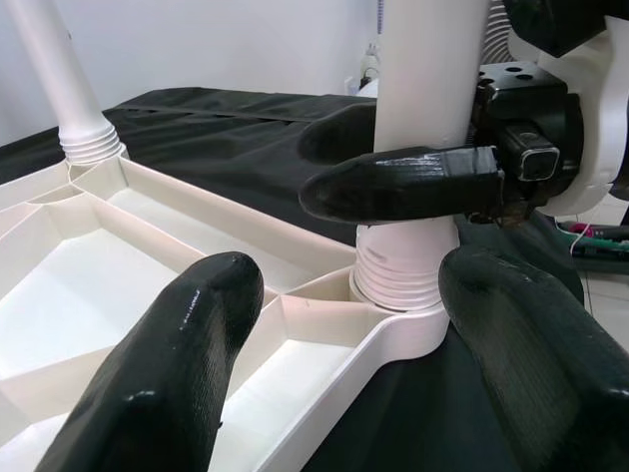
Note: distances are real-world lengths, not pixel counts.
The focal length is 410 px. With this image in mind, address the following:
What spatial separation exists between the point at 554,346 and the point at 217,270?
0.204 feet

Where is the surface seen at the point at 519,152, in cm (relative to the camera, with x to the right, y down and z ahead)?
(6.8, -2.8, 13.4)

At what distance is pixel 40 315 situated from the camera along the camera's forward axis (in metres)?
0.24

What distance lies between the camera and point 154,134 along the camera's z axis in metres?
0.50

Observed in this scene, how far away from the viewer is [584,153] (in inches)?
5.50

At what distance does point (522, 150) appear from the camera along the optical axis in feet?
0.44

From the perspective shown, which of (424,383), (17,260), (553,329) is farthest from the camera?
(17,260)

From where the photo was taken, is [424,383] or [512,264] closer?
[512,264]

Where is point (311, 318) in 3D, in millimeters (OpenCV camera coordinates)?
(-2, 42, 209)

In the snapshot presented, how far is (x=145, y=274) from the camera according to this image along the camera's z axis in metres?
0.27

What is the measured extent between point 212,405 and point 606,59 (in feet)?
0.48

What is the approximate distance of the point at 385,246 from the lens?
0.19 m

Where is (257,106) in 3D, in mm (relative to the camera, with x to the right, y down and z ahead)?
(-81, -185, 573)

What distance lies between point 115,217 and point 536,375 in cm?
29.5

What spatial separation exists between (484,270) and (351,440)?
12.1 centimetres

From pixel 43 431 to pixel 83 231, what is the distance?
0.17m

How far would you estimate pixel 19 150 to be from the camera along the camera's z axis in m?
0.47

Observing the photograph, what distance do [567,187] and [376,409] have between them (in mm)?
122

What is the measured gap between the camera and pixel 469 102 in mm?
148

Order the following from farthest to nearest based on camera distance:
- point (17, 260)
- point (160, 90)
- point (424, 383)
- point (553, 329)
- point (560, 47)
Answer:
point (160, 90), point (17, 260), point (424, 383), point (560, 47), point (553, 329)

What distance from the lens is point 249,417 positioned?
0.581 feet

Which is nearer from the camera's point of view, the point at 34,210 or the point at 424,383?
the point at 424,383
